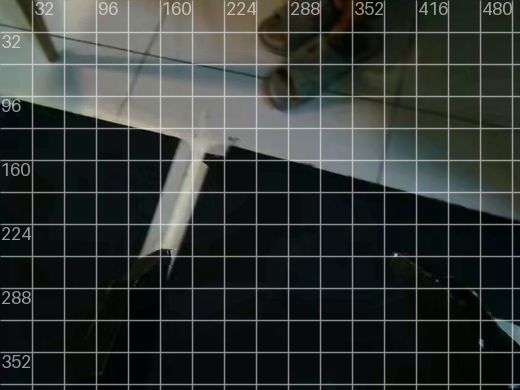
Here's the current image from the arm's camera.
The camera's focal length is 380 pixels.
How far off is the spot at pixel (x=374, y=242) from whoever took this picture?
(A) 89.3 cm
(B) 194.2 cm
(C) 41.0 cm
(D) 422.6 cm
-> (C)
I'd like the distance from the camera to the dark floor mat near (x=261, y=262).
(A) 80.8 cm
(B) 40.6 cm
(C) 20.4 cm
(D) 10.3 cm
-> (B)
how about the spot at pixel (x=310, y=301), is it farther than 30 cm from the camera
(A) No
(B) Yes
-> (B)
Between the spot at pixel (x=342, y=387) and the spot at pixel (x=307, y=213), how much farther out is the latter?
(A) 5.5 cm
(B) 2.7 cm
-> (A)
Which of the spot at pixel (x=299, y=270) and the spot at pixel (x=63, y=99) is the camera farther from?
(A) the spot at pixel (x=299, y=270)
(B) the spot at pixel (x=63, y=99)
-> (B)
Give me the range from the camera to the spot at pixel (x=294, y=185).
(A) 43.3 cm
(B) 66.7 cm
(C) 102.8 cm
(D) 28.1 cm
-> (A)
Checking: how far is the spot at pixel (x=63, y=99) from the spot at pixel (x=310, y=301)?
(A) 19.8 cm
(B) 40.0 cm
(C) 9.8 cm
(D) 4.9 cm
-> (B)
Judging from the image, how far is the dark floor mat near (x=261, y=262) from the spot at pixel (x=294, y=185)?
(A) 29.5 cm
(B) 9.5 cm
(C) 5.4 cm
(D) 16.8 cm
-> (B)
